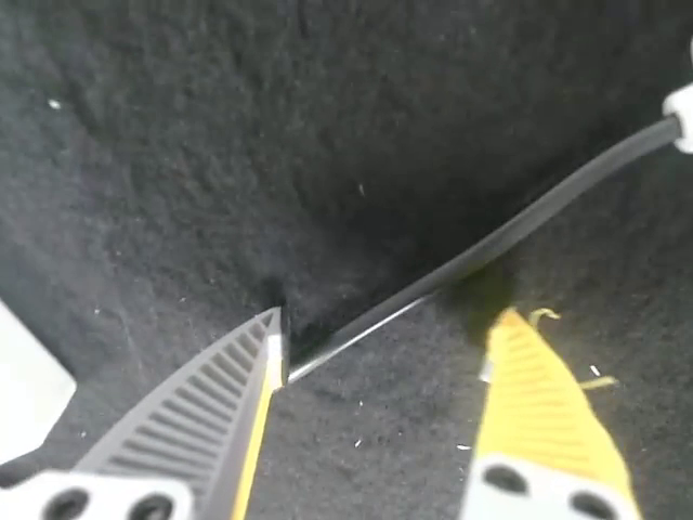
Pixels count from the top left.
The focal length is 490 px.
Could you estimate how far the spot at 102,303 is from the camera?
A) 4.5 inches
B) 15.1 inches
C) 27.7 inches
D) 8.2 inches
A

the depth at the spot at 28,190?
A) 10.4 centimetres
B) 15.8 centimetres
A

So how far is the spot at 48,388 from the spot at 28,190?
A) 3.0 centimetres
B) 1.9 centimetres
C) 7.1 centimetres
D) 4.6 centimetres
D

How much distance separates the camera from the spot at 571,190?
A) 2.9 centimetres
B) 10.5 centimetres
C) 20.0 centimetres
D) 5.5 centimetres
B

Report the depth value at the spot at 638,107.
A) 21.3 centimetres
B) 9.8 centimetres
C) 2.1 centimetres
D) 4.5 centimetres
B

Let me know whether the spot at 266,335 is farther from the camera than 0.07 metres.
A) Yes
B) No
A

